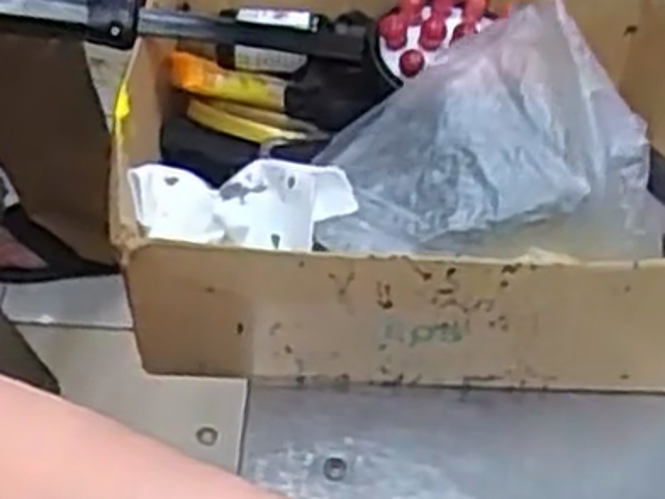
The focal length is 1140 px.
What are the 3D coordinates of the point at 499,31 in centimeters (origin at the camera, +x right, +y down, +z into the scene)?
(7.7, -10.1, 52.3)

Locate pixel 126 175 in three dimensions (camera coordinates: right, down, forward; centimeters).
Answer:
(-9.3, -3.3, 51.2)

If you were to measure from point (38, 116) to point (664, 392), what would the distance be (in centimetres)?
93.9

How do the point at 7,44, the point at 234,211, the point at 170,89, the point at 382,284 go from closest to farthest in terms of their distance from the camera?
the point at 382,284 < the point at 234,211 < the point at 170,89 < the point at 7,44

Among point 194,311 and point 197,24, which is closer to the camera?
point 194,311

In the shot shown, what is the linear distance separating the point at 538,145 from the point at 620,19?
0.139m

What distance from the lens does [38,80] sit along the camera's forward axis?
1.283m

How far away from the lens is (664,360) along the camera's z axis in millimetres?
536

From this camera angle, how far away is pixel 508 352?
52.3cm

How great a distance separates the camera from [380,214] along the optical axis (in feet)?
1.714

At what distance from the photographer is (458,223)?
0.510 meters

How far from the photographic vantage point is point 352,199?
0.521m

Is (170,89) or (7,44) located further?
(7,44)

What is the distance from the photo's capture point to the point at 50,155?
1349mm

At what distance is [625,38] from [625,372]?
190mm

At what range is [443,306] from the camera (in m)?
0.493

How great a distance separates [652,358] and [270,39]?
0.788ft

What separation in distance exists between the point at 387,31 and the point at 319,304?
149 millimetres

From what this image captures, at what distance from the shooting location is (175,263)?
485 mm

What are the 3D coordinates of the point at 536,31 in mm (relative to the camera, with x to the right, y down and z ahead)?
(91, -97, 505)

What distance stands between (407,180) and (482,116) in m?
0.045

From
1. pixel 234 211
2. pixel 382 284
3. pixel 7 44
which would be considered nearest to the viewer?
pixel 382 284

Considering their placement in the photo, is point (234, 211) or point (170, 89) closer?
point (234, 211)
